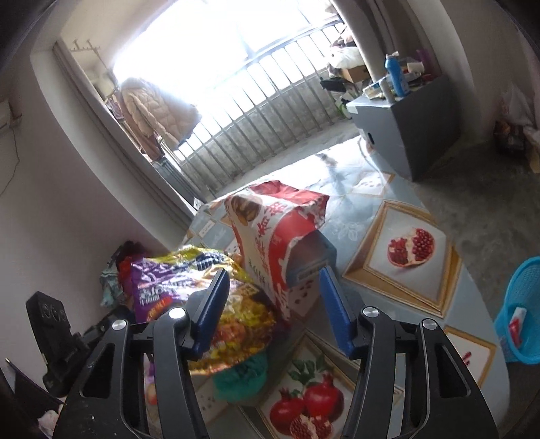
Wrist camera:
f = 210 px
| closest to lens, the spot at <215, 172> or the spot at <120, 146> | the spot at <120, 146> |
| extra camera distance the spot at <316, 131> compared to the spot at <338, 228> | 179.1 centimeters |
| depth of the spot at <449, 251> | 16.9 centimeters |
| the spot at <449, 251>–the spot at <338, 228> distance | 16.3 centimeters |
